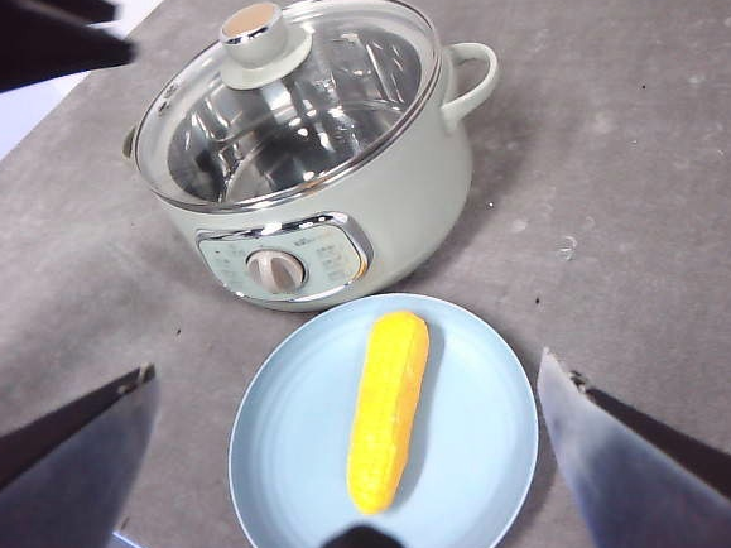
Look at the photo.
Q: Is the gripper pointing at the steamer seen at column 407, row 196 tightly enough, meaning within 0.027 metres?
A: no
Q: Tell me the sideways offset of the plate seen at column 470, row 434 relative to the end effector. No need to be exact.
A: Close to 7 centimetres right.
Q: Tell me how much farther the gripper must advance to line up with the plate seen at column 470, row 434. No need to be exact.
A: That'd be 18 centimetres.
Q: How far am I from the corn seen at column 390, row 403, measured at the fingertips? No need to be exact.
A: Distance is 23 centimetres.
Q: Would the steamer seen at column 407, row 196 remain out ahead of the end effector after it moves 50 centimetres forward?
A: no
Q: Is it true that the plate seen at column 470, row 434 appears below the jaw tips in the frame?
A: Yes.
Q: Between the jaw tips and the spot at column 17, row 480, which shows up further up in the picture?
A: The jaw tips are further up in the picture.
